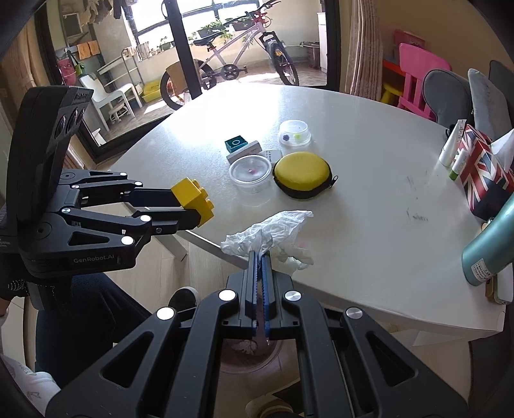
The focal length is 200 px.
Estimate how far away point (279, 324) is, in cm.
6.9
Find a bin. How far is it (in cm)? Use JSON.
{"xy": [251, 357], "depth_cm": 47.0}
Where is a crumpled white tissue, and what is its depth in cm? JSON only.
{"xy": [273, 233], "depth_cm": 13.0}
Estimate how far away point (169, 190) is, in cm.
16.4
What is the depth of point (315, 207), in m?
0.25
